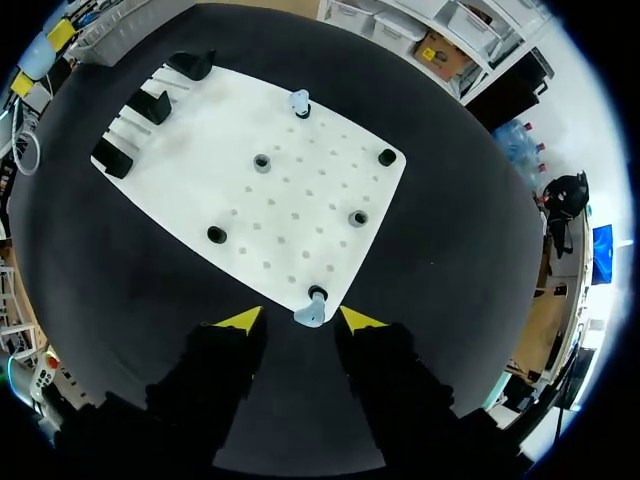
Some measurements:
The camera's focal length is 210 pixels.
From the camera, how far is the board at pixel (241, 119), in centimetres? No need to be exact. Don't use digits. fifteen centimetres
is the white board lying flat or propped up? the white board is lying flat on the dark surface.
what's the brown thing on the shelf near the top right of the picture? a cardboard box
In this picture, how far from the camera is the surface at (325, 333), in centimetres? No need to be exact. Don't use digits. fifteen centimetres
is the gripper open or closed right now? it's open
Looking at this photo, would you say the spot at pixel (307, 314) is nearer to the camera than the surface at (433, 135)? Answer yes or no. yes
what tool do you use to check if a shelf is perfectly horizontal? a spirit level
